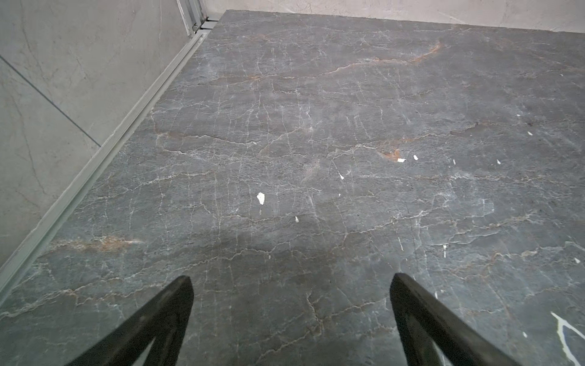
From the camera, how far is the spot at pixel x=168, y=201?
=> Depth: 0.170 m.
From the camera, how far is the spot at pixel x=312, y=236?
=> Depth: 0.152 m.
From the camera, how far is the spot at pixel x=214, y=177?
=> Depth: 0.181 m.
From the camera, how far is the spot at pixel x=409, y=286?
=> Depth: 0.085 m.
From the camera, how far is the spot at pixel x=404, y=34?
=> Depth: 0.307 m.
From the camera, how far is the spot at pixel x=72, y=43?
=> Depth: 0.217 m.
